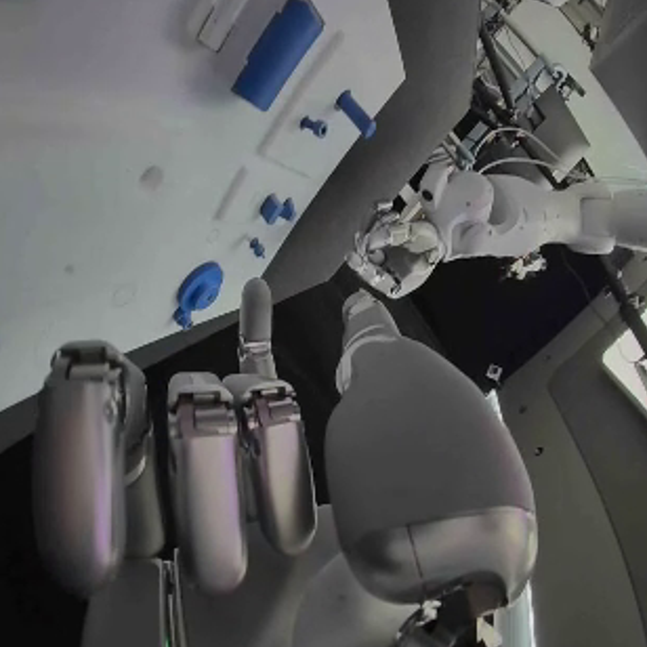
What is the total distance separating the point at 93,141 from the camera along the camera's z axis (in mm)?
112

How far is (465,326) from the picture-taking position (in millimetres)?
2710

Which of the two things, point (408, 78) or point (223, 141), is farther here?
point (408, 78)

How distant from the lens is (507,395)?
2.513 m

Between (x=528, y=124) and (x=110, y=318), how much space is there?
1761 mm

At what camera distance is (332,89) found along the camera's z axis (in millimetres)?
236

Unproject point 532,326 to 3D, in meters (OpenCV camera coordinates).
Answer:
(2.199, -0.004, 2.505)

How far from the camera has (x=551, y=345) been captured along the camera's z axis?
7.906 feet

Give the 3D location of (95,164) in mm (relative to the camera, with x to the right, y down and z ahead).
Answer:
(-128, -74, 120)

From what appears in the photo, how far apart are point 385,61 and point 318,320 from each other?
0.959 metres

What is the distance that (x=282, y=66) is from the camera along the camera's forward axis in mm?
148

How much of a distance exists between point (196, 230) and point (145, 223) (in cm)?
6.3

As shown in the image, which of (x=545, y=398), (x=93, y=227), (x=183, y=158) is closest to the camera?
(x=93, y=227)

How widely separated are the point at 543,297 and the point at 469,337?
2.866 feet

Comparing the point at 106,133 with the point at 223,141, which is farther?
the point at 223,141

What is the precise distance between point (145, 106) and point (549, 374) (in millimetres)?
3072

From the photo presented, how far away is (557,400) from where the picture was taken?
6.092 ft

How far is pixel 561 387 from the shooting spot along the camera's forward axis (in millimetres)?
1907

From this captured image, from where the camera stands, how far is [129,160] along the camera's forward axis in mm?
139

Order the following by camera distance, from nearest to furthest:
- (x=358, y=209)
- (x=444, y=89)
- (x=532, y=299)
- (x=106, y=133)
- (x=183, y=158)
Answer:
(x=106, y=133), (x=183, y=158), (x=444, y=89), (x=358, y=209), (x=532, y=299)

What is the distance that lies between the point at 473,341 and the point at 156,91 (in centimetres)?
307.7

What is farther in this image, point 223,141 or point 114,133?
point 223,141

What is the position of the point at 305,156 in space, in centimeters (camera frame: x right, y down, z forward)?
(-1.9, -14.8, 29.2)
